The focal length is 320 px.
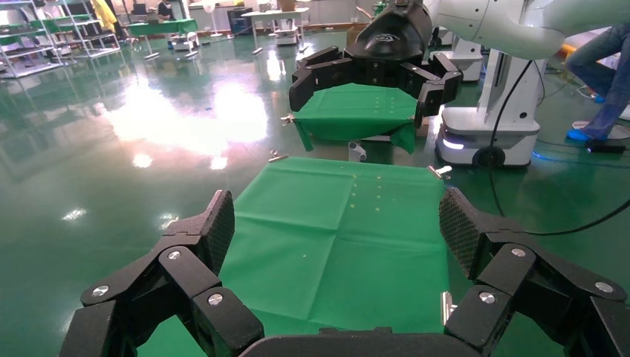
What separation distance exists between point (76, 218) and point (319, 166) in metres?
2.030

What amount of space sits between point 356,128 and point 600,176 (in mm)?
2009

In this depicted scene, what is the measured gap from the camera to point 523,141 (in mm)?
2321

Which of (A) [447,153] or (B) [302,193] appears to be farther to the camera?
(A) [447,153]

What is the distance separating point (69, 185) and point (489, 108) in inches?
129.63

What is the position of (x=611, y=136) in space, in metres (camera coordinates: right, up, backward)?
(2.511, 0.391, -2.725)

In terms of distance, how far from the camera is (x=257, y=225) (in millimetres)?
885

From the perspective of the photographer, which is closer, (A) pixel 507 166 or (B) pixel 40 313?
(B) pixel 40 313

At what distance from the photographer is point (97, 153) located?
3.009 meters

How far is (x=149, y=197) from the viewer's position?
96.20 inches

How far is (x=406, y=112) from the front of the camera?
5.318ft

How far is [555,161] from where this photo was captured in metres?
2.505

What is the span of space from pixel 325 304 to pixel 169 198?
209.4 cm

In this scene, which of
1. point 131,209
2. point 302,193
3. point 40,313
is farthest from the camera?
point 131,209

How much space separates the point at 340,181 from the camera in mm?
1068

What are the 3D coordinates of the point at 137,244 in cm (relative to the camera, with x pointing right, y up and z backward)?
(-113.7, -39.4, -204.5)

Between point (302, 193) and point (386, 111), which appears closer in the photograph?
point (302, 193)

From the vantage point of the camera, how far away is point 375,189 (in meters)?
1.021

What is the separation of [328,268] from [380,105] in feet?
3.943

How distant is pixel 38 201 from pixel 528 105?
3640 millimetres

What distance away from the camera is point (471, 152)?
2.408 metres

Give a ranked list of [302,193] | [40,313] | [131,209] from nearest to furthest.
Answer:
[302,193]
[40,313]
[131,209]

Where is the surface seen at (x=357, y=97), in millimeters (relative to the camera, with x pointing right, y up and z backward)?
(239, 483, -1845)
